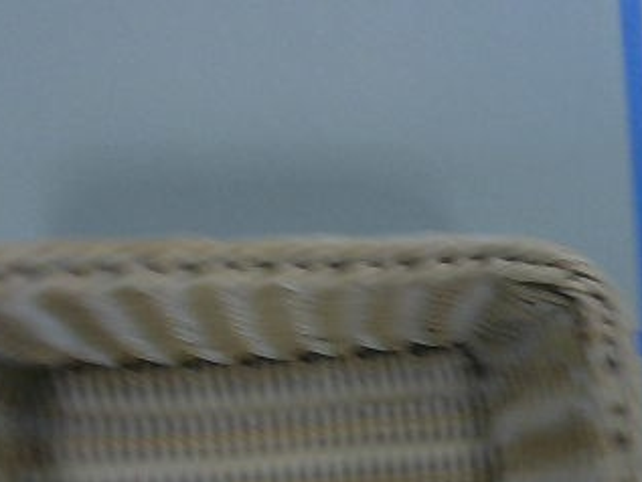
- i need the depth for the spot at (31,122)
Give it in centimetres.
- ~42.5 centimetres
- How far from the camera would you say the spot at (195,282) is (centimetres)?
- ~29.6 centimetres
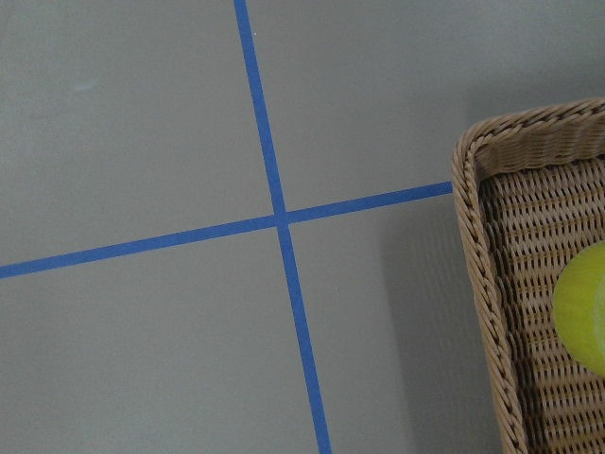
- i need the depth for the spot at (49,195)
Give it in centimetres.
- ~37.9 centimetres
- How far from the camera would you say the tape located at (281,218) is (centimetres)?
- ~37.4 centimetres
